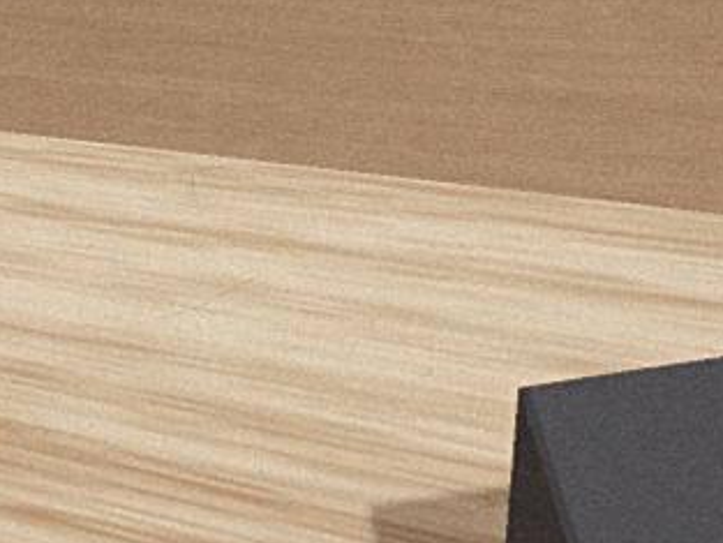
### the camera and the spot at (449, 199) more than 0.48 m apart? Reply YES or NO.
NO

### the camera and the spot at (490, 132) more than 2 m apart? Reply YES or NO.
NO

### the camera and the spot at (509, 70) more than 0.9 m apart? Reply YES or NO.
YES

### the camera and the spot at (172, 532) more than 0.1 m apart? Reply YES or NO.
YES

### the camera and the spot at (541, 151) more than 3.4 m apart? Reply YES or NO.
NO

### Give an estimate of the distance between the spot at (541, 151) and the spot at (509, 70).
roughly 0.17 m

